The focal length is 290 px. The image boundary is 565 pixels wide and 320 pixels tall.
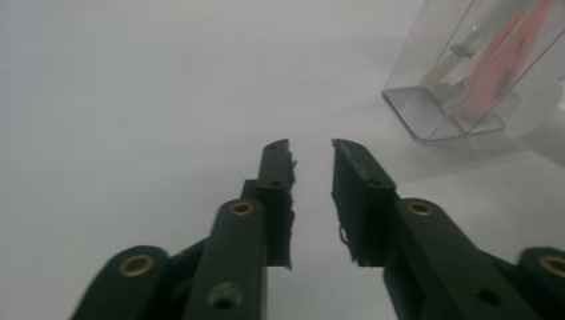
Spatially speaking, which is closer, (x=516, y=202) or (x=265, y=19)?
(x=516, y=202)

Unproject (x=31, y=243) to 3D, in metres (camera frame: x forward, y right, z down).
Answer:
(0.135, -0.118, 0.039)

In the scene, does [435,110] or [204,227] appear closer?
[204,227]

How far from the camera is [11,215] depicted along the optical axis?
14.2 cm

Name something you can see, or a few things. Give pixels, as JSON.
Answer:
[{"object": "clear two-part box", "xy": [460, 80]}]

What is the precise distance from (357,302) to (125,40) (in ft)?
0.850

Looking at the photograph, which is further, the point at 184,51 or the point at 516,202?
the point at 184,51

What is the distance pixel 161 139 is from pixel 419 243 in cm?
16.3

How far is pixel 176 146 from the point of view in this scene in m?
0.180

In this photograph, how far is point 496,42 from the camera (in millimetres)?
144

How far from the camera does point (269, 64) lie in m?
0.244

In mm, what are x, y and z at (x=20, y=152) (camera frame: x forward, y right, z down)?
(164, -150, -4)

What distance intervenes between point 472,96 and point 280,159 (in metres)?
0.143

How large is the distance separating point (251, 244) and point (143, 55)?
0.742 feet

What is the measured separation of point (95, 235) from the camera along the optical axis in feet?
0.462

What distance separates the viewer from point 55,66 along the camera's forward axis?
21.2cm

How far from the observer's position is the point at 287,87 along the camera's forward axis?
8.95 inches

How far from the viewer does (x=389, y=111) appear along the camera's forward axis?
0.224 meters
